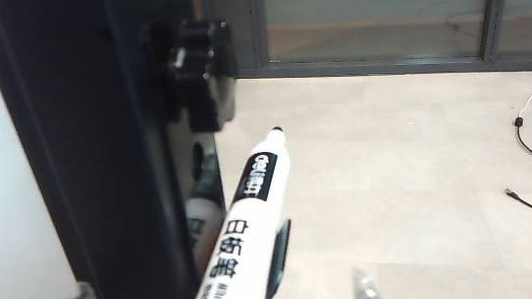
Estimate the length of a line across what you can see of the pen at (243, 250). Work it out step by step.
Actual span ≈ 1.7 cm
Edges: (217, 241), (283, 265)
Apparent span = √((283 − 217)² + (265 − 241)²) = 70 px
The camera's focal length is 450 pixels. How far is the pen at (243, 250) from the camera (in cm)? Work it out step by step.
Depth = focal length × actual span / apparent span = 450 × 1.7 / 70 = 10.9 cm
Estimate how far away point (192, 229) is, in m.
0.100
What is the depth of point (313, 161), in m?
1.562
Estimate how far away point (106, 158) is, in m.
0.081
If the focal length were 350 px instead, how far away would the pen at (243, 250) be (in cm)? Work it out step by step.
Depth = focal length × actual span / apparent span = 350 × 1.7 / 70 = 8.5 cm
